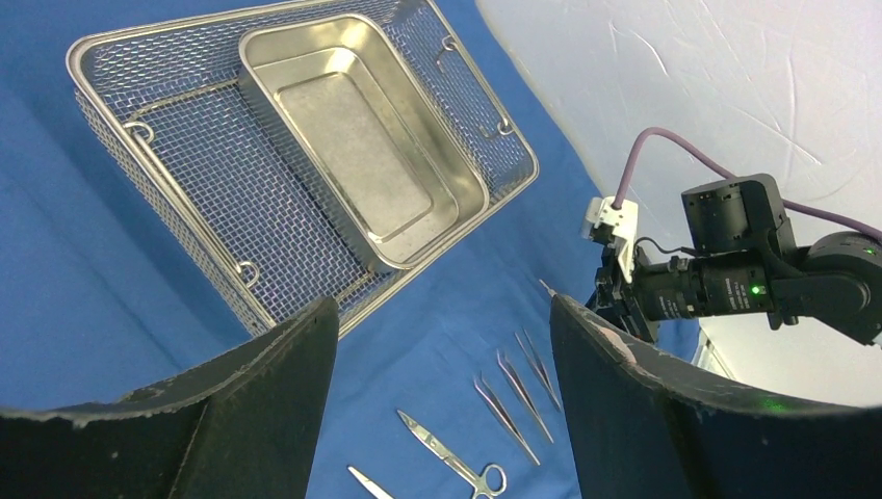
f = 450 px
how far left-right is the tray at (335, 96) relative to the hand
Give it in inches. That's 4.3 inches left.
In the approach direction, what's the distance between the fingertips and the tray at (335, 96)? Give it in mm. 325 millimeters along the approach axis.
